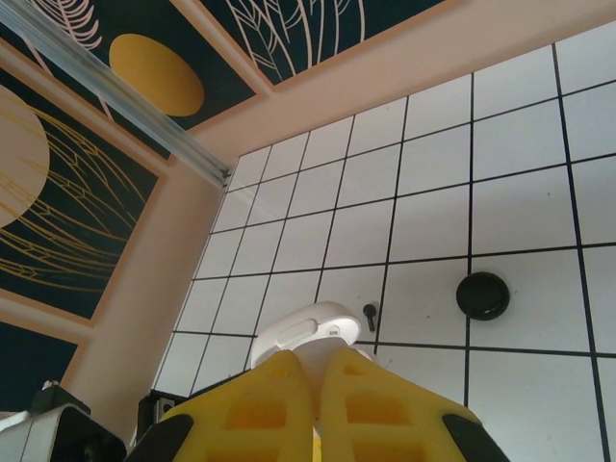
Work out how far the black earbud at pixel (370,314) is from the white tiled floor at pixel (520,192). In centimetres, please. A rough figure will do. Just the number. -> 21
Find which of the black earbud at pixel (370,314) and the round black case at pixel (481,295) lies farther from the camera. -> black earbud
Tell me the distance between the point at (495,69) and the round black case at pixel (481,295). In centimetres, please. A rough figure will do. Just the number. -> 34
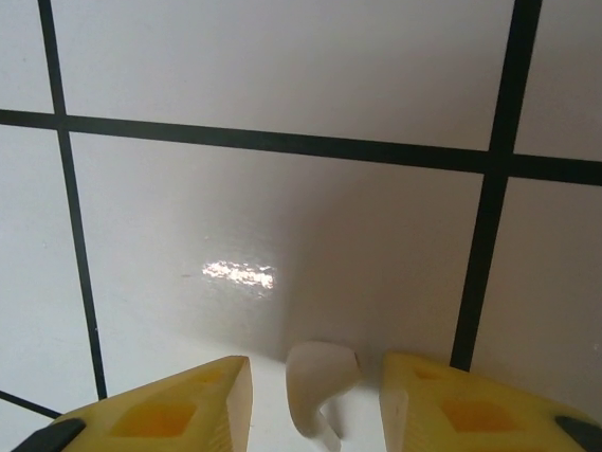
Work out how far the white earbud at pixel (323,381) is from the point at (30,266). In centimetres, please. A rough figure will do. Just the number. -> 9
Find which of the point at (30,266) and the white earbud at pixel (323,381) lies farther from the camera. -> point at (30,266)
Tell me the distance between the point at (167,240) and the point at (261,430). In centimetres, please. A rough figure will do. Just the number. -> 6
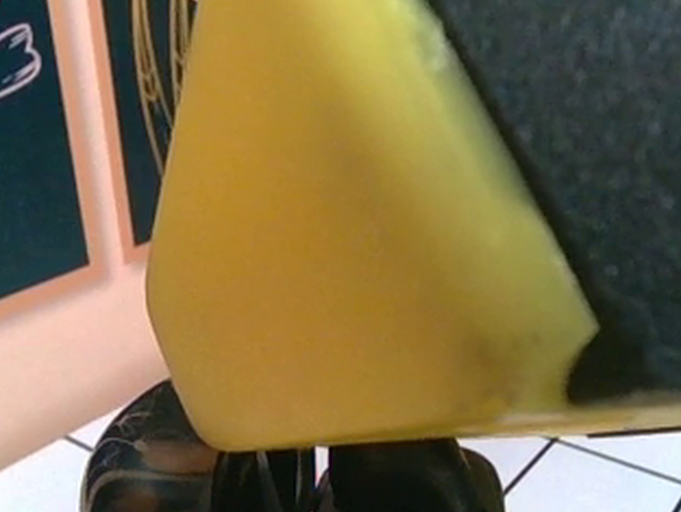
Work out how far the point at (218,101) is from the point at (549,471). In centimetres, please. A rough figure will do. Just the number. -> 57
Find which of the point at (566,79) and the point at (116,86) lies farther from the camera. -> point at (116,86)
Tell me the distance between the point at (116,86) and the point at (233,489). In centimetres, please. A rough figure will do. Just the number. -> 61
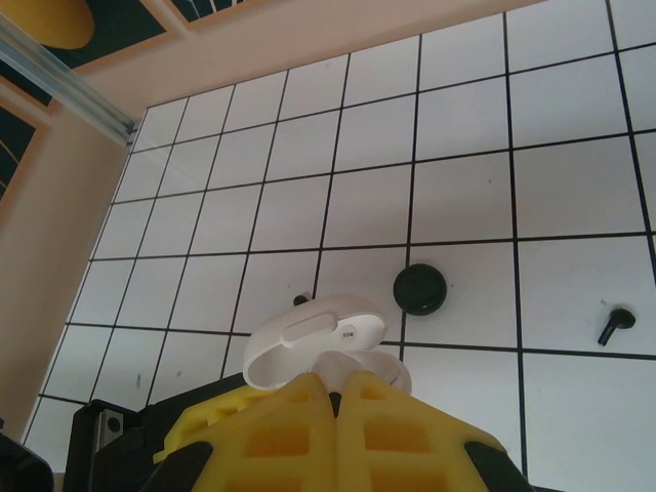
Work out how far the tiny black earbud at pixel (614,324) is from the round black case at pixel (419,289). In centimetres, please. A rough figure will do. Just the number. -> 15
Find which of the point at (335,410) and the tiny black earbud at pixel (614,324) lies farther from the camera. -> tiny black earbud at pixel (614,324)
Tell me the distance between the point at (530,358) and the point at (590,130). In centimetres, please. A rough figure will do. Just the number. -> 22
